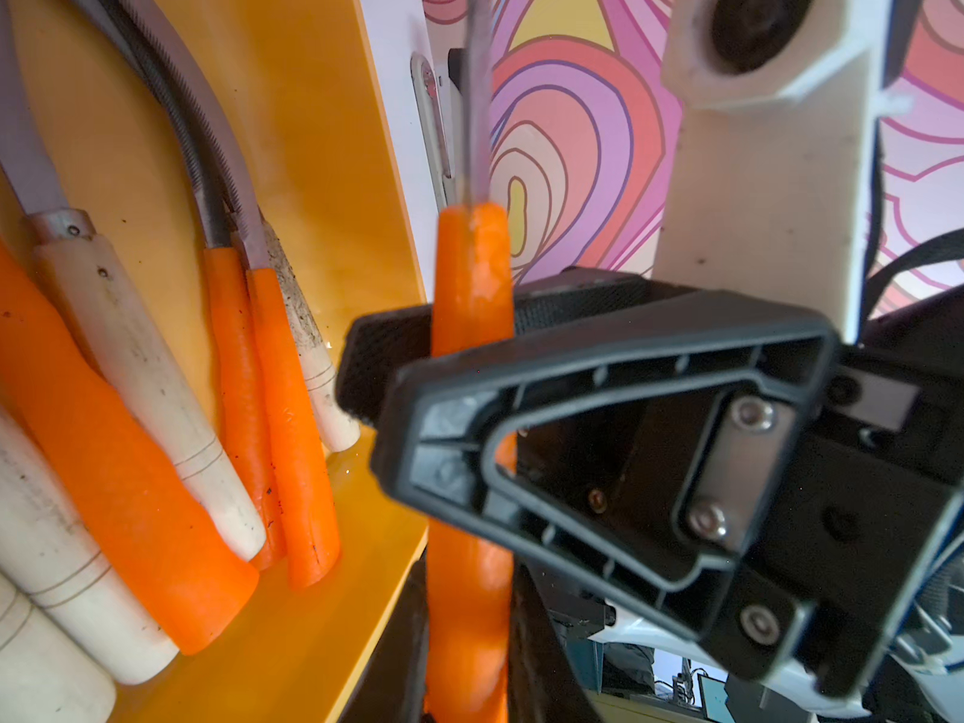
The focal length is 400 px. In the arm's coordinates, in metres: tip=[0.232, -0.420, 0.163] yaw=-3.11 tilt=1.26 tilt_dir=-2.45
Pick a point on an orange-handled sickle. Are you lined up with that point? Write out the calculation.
Orange-handled sickle: at (153, 531)
Spot straight below the gripper: (461, 584)
Offset right in the picture ≈ -0.001 m
Offset up in the picture ≈ 0.002 m
Picture right, in the arm's axes = (cos(yaw), sin(yaw)) = (cos(-3.11), sin(-3.11)) = (-1.000, -0.032)
Picture up, in the arm's axes = (-sin(yaw), cos(yaw)) = (0.032, -1.000)
Move = offset right · picture right + offset up · picture up = -0.001 · (-1.000, -0.032) + 0.002 · (0.032, -1.000) = (0.001, -0.002) m
Target = tip + move = (0.232, -0.420) + (0.001, -0.002) = (0.233, -0.422) m
Length of the move = √(0.001² + (-0.002)²) = 0.002 m
Lined up (within 0.02 m)? 0.002 < 0.02, so yes
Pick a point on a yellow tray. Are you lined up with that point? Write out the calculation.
Yellow tray: at (285, 56)
Spot straight below the gripper: (461, 584)
Offset right in the picture ≈ 0.041 m, after correcting for the viewing angle (in raw pixels, the point is left of the landing spot)
Offset up in the picture ≈ 0.209 m
Picture right, in the arm's axes = (cos(yaw), sin(yaw)) = (cos(-3.11), sin(-3.11)) = (-1.000, -0.032)
Picture up, in the arm's axes = (-sin(yaw), cos(yaw)) = (0.032, -1.000)
Move = offset right · picture right + offset up · picture up = 0.041 · (-1.000, -0.032) + 0.209 · (0.032, -1.000) = (-0.034, -0.210) m
Target = tip + move = (0.232, -0.420) + (-0.034, -0.210) = (0.198, -0.630) m
Length of the move = √((-0.034)² + (-0.210)²) = 0.213 m
Lined up (within 0.02 m)? 0.213 ≥ 0.02, so no
